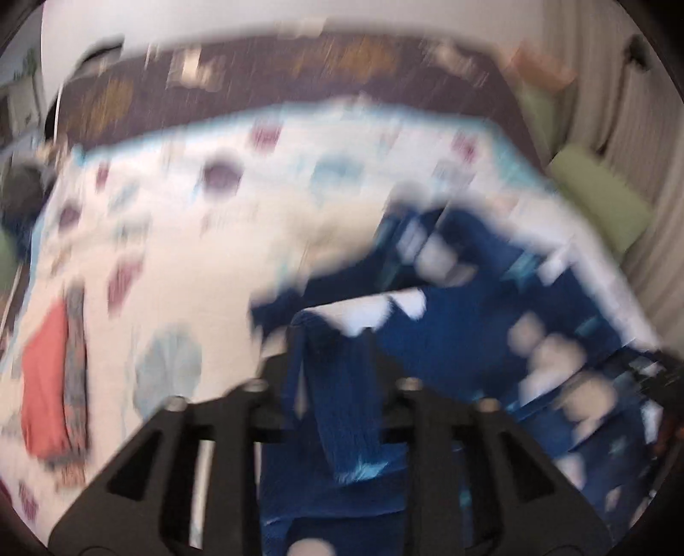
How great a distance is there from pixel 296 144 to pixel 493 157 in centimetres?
59.2

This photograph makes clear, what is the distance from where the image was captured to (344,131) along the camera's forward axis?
0.569 metres

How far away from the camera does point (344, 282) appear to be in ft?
0.760

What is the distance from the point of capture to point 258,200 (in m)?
0.488

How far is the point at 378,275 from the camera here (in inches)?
9.42

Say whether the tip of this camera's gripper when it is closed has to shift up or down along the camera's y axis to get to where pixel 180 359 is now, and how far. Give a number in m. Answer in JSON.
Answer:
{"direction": "down", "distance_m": 0.052}

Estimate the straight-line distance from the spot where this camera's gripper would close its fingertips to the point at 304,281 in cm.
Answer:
10.2

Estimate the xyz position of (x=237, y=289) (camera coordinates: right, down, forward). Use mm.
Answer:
(-102, 20, 269)

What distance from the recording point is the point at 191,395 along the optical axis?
7.48 inches

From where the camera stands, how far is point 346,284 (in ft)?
0.756

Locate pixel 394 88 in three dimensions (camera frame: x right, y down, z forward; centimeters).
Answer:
(19.3, -57.2, 65.9)

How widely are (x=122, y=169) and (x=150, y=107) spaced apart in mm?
257

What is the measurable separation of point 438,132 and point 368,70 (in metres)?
0.316

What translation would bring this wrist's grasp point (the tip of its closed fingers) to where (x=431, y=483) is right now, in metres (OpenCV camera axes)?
(0.022, 0.012, -0.090)

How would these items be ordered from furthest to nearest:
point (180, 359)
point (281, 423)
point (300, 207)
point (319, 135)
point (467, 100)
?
1. point (467, 100)
2. point (319, 135)
3. point (300, 207)
4. point (180, 359)
5. point (281, 423)

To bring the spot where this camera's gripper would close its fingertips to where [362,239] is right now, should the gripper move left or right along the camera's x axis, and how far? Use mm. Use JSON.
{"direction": "right", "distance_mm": 37}

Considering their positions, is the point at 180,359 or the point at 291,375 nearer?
the point at 291,375

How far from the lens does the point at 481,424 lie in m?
0.058

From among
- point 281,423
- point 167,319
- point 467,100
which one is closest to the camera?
point 281,423

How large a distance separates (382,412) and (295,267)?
22.8cm

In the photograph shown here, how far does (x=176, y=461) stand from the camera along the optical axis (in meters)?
0.045

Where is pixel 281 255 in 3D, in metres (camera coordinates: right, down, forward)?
(-0.060, -0.018, 0.302)

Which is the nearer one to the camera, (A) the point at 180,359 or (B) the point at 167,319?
(A) the point at 180,359

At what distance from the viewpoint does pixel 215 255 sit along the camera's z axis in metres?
0.317

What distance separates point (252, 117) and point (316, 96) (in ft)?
0.659

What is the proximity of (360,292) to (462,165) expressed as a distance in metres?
0.592
